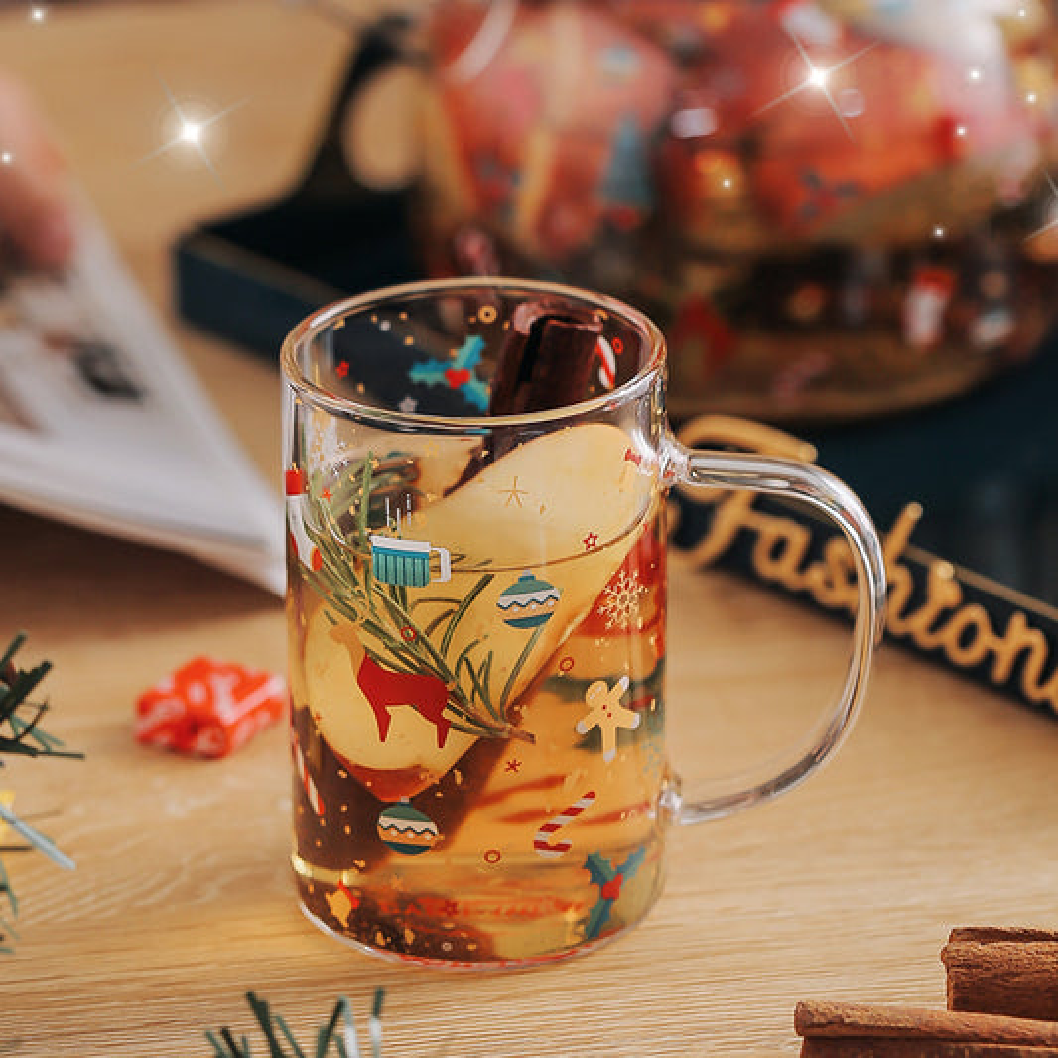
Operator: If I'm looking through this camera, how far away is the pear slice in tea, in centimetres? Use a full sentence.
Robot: Seen from the camera, the pear slice in tea lies at a depth of 49.8 cm.
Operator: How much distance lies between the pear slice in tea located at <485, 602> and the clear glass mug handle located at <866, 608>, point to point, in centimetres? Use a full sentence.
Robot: The pear slice in tea located at <485, 602> and the clear glass mug handle located at <866, 608> sit about 8.5 cm from each other.
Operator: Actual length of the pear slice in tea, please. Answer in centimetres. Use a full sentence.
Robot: Measured along its longest side, the pear slice in tea is about 8.2 cm.
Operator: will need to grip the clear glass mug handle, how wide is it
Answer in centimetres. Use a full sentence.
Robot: The clear glass mug handle has a width of 4.8 cm.
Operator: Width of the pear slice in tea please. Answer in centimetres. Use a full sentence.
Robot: Width-wise, the pear slice in tea comes in at 3.7 cm.
